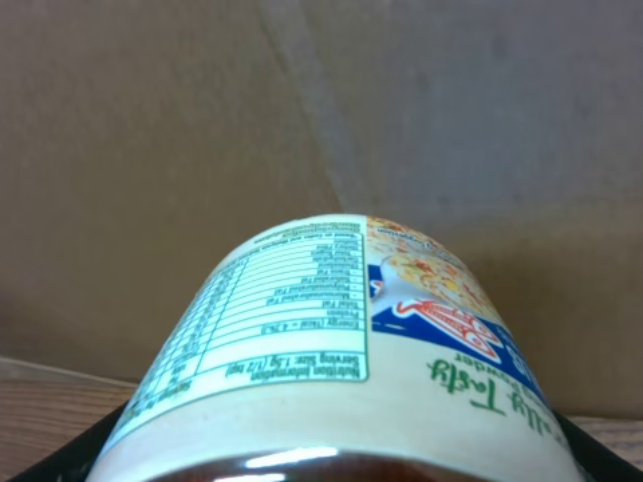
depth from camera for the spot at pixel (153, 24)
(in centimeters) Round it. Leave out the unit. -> 18
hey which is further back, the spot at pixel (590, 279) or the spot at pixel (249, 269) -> spot at pixel (590, 279)
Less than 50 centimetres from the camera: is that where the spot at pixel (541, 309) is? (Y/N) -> Y.
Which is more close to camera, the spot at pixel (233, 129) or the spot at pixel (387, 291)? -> spot at pixel (387, 291)
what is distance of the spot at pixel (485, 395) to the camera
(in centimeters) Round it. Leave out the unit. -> 6
